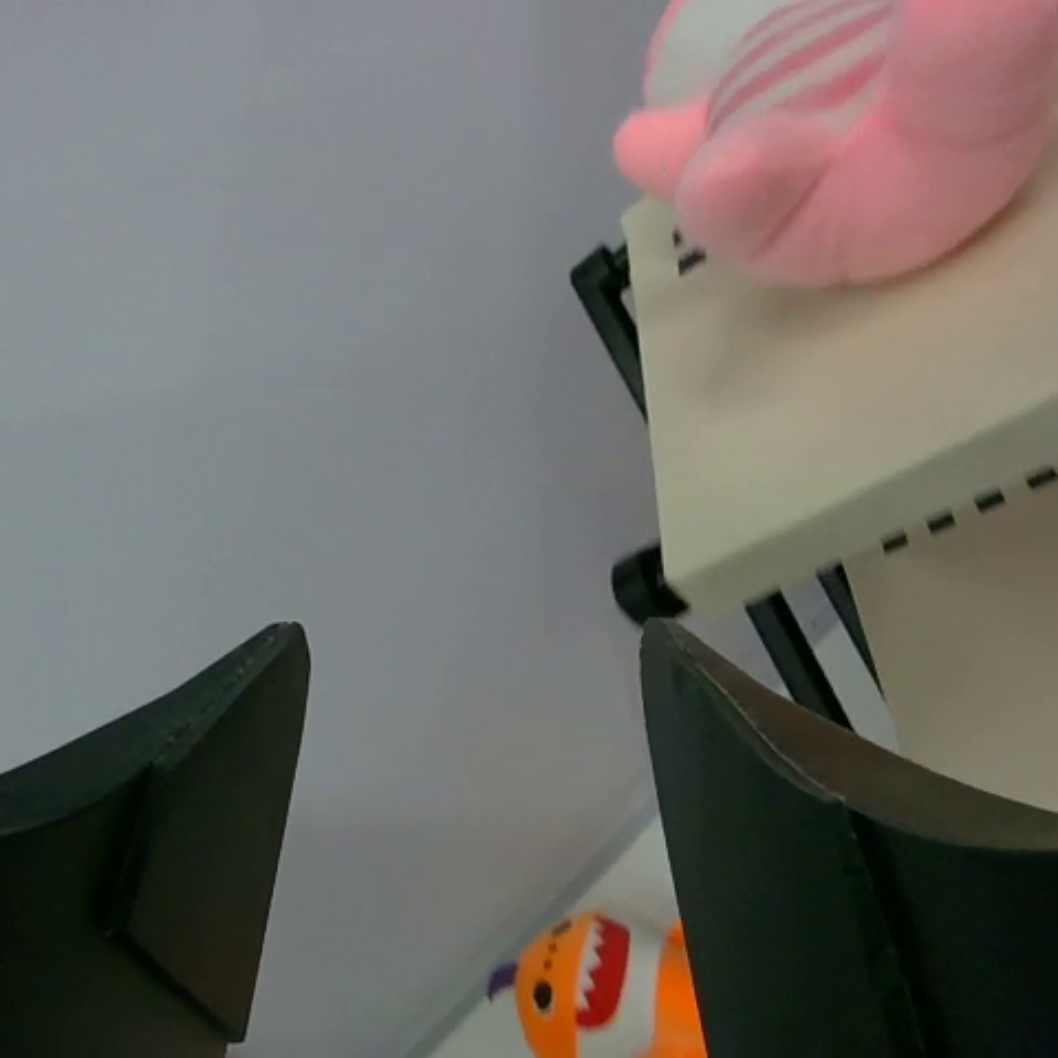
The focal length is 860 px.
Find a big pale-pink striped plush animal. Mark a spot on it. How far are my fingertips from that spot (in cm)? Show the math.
Where the fingertips would meet: pixel (470, 641), depth ≈ 14.9 cm
Big pale-pink striped plush animal: pixel (862, 131), depth ≈ 22.8 cm
Ahead = object depth - fingertip depth = 22.8 - 14.9 = 7.9 cm
Right of the fingertips ≈ 10.5 cm
Down from the fingertips ≈ -12.6 cm
Straight-line distance = sqrt(ahead^2 + right^2 + down^2) = sqrt(7.9^2 + 10.5^2 + (-12.6)^2) = 18.2 cm
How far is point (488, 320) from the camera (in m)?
0.563
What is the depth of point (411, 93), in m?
0.498
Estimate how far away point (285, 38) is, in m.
0.469
